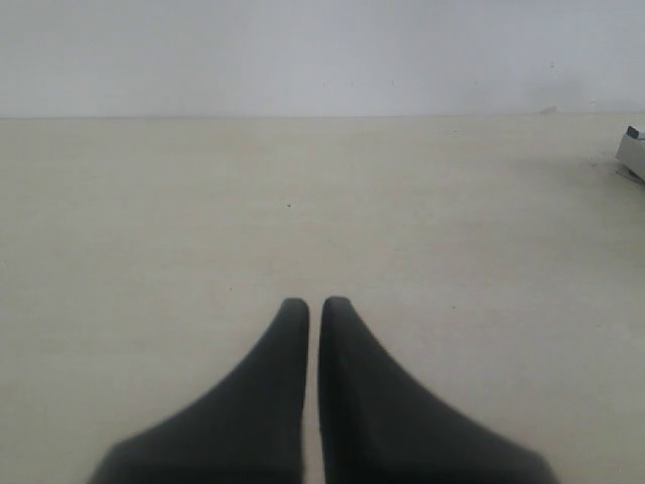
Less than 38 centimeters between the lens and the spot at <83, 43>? No
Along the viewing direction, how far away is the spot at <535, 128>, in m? That's 0.664 meters.
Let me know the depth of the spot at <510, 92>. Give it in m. Approximately 0.690 meters.
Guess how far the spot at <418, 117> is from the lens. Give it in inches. It's about 27.6 inches away.
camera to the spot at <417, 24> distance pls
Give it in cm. Approximately 63.6 centimeters.
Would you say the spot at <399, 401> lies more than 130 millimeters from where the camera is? No
